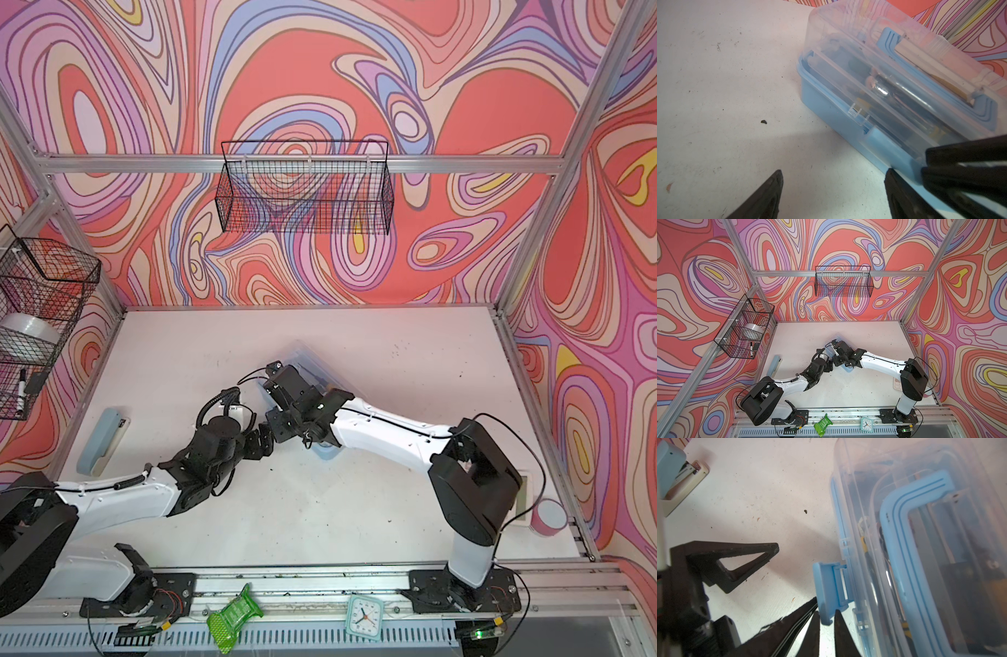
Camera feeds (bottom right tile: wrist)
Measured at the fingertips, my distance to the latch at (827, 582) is 1.1 in.
